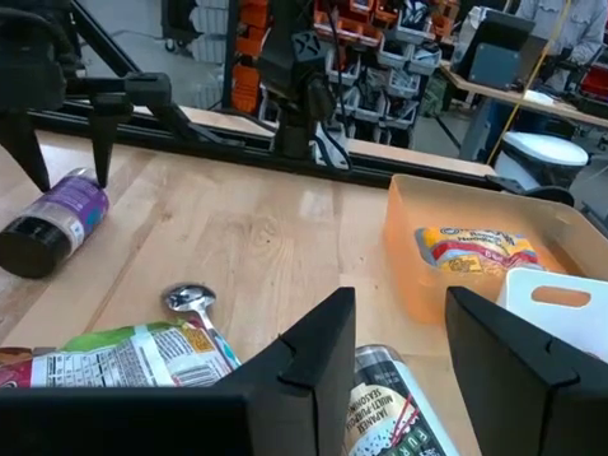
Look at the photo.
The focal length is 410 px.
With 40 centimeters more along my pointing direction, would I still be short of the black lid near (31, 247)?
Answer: No
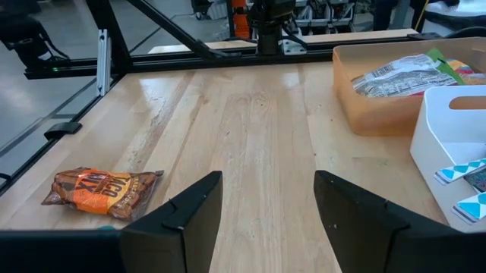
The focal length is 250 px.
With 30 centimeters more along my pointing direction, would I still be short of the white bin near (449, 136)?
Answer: No
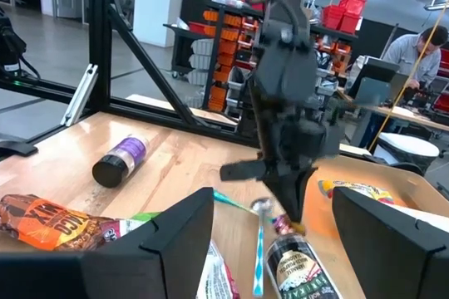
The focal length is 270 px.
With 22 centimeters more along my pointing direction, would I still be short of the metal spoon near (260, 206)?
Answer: Yes
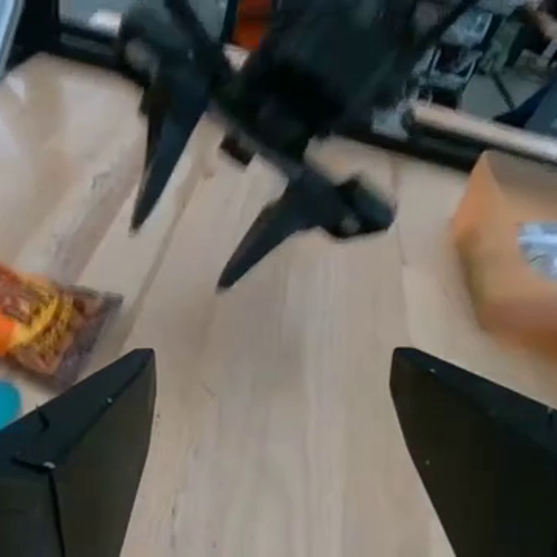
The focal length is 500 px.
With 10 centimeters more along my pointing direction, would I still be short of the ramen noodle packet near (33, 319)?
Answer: Yes
